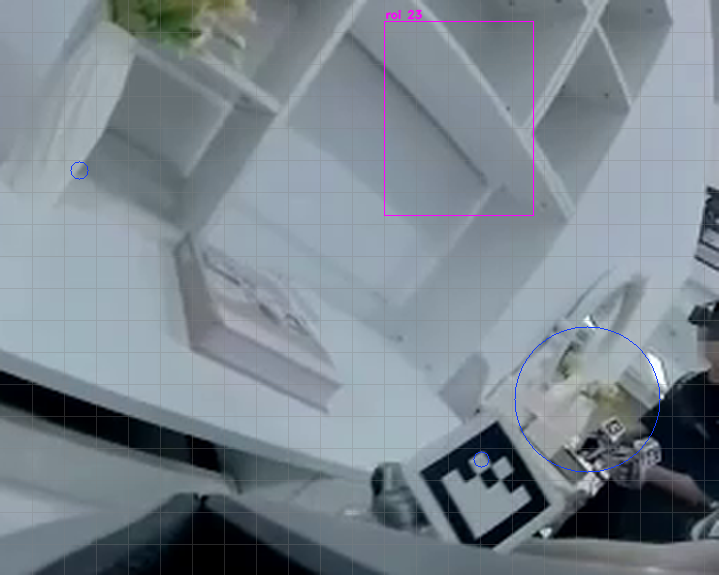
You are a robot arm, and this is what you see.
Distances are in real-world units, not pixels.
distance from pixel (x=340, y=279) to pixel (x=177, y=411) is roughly 83.7 cm
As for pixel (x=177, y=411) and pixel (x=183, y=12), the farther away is pixel (x=183, y=12).
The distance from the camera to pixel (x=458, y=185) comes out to 115.1 cm.
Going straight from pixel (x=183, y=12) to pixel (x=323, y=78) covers 52.2 cm.
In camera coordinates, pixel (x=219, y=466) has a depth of 47.2 cm.
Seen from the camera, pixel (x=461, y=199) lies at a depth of 117.7 cm.
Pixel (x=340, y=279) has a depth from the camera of 108.5 cm.
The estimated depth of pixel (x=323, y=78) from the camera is 83.9 cm.
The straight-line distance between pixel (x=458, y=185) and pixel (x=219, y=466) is 94.5 cm.
